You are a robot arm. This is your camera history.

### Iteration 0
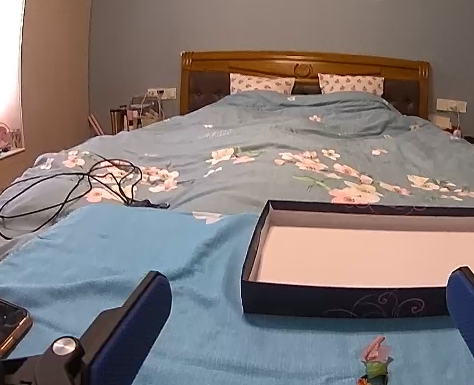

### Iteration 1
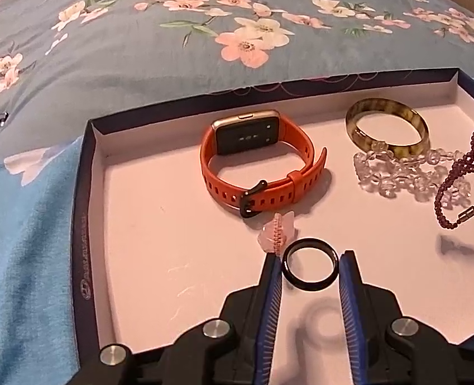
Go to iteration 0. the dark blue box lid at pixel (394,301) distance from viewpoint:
0.24 m
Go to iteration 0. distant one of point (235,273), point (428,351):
point (235,273)
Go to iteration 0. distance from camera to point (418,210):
0.40 m
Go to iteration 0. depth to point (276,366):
0.22 m
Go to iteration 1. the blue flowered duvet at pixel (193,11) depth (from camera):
0.49 m
